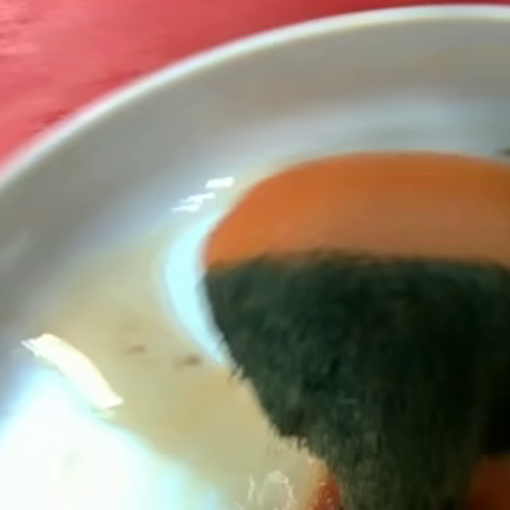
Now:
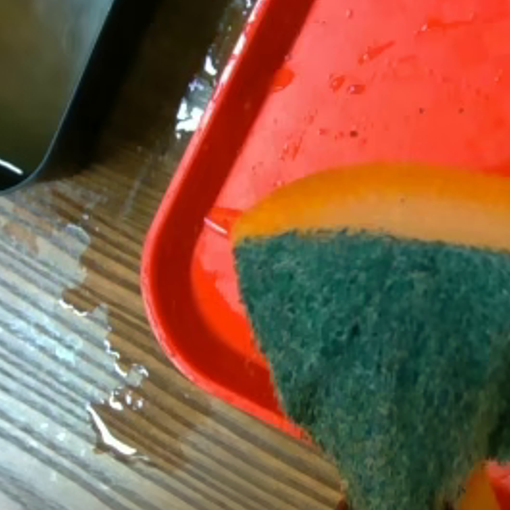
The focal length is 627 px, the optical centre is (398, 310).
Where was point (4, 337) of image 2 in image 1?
out of view
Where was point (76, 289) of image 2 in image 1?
out of view
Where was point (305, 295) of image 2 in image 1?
moved
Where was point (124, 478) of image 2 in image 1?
out of view
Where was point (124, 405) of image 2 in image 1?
out of view
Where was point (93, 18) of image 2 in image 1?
out of view
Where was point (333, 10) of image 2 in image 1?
out of view
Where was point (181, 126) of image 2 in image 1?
out of view
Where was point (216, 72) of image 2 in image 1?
out of view
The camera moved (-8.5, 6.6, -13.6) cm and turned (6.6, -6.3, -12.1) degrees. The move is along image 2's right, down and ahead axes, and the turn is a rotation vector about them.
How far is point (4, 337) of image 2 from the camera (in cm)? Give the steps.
Same point in image 1: out of view, so can't triangulate
Depth ≈ 25.0 cm
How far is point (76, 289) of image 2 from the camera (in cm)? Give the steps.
Same point in image 1: out of view, so can't triangulate
Depth ≈ 24.7 cm
